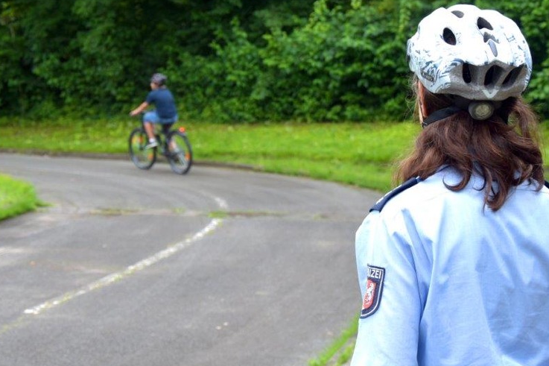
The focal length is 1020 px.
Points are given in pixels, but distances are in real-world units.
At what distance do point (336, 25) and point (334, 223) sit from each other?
14512 millimetres

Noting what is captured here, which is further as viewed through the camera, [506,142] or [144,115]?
[144,115]

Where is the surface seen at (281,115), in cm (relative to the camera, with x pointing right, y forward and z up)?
(18, 2720, 179)

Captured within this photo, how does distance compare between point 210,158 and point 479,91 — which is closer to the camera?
point 479,91

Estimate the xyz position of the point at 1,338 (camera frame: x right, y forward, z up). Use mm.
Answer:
(-2001, 7492, -1139)

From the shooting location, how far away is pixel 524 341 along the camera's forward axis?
245cm

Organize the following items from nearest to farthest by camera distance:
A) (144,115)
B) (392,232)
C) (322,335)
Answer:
1. (392,232)
2. (322,335)
3. (144,115)

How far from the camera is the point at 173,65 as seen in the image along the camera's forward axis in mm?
29688

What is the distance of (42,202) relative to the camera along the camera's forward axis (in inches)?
576

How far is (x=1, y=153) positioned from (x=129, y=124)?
471cm

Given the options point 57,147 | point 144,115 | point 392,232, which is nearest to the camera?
point 392,232

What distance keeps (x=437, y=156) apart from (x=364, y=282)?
345 mm

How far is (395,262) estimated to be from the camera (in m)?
2.31

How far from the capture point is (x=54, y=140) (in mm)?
25258

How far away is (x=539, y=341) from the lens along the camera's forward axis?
248 cm

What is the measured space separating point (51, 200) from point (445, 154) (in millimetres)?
13185

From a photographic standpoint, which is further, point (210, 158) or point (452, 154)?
point (210, 158)

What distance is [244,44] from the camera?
1111 inches

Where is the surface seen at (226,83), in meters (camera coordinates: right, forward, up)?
(-1.31, 28.03, 2.75)

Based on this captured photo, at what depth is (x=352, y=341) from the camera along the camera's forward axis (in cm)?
736

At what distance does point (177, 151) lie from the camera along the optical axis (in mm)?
19199

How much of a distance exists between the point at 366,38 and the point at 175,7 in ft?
24.3

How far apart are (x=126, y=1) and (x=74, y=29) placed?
2065 millimetres
